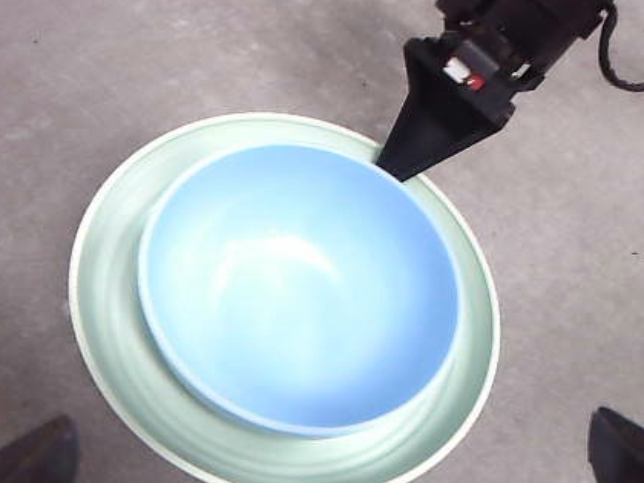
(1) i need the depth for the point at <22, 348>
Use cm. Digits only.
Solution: 37.5
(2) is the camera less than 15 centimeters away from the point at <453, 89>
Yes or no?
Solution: no
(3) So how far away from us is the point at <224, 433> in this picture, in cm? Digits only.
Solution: 29.1
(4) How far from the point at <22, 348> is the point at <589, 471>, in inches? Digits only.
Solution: 12.4
